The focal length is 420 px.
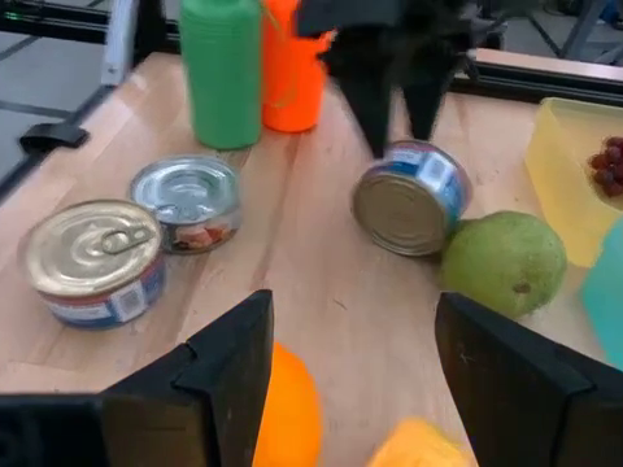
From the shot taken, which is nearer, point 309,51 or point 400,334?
point 400,334

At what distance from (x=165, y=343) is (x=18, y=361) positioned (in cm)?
8.6

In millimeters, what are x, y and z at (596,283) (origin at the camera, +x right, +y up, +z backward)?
(214, -38, -313)

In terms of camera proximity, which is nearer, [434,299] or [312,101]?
[434,299]

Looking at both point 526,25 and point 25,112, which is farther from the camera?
point 526,25

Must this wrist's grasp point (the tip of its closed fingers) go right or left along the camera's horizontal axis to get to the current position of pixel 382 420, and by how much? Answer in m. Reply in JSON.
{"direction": "right", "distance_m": 0.031}

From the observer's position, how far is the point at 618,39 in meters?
2.172

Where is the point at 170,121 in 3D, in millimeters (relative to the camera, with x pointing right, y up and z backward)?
(-154, 123, -462)

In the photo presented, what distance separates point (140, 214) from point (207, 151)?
0.154 metres

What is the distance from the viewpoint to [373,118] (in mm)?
272

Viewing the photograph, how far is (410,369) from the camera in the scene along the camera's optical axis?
0.273m

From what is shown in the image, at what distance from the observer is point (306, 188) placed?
0.399 m

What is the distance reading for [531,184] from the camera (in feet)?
1.426

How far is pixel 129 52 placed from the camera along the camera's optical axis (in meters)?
0.523

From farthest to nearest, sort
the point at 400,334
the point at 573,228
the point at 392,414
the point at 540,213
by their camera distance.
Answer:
1. the point at 540,213
2. the point at 573,228
3. the point at 400,334
4. the point at 392,414

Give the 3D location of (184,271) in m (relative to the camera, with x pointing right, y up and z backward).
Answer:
(-0.094, -0.029, -0.314)

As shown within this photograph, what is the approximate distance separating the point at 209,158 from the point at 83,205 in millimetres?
106

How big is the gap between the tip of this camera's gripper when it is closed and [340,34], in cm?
19.5

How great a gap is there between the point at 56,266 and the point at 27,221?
0.112 meters

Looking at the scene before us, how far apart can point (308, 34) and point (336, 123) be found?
25.5cm

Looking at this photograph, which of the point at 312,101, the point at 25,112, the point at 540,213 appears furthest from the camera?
the point at 25,112

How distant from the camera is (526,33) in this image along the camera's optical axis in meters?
3.072

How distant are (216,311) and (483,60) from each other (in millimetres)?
574

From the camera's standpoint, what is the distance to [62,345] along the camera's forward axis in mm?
264

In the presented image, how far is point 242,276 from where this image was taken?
1.036ft

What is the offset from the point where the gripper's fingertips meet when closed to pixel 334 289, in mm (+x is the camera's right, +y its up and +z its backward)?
(6, -23, -205)

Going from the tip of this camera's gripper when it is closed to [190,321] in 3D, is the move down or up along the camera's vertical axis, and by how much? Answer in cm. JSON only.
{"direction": "down", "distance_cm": 4.0}
